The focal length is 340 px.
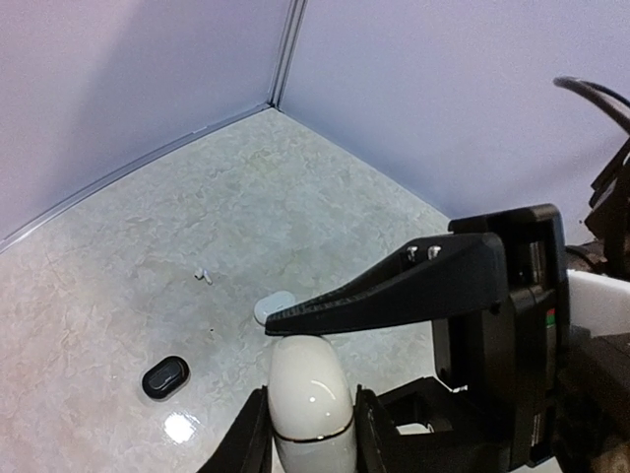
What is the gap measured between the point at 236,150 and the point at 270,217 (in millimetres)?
209

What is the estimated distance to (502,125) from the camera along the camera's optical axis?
63.8 centimetres

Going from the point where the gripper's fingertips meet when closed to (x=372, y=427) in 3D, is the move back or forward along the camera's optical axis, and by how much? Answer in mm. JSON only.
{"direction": "back", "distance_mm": 20}

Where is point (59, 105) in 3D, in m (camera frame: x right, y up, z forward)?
(-0.402, 0.200, 0.404)

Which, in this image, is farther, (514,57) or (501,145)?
(501,145)

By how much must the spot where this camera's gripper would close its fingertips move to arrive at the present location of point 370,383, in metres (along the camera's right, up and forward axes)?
(0.084, -0.167, 0.355)

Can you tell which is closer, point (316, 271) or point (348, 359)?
point (348, 359)

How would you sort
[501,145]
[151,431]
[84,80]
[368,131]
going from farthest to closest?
1. [368,131]
2. [501,145]
3. [84,80]
4. [151,431]

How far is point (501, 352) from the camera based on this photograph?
0.094 meters

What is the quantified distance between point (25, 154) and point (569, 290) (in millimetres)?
641

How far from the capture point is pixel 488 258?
0.088 m

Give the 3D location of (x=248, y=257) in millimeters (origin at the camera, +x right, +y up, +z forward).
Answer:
(-104, -42, 539)

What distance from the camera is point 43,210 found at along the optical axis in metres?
0.477

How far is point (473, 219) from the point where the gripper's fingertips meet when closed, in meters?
0.097

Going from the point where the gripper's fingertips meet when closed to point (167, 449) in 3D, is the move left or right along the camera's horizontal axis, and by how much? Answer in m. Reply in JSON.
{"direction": "left", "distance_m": 0.173}

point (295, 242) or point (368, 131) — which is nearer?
point (295, 242)

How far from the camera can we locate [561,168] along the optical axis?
59.7 cm

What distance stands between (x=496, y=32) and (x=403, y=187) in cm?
42.9

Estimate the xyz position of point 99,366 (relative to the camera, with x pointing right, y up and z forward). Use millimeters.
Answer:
(-279, -176, 357)

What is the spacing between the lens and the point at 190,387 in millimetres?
379

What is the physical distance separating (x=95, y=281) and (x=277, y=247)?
304 mm

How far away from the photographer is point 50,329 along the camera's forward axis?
359 mm

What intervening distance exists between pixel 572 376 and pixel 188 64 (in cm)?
72.9

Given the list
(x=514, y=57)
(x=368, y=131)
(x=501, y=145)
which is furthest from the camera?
(x=368, y=131)

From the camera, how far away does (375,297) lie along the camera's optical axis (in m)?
0.099

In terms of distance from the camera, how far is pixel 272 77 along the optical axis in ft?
2.863

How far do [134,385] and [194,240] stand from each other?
0.254 meters
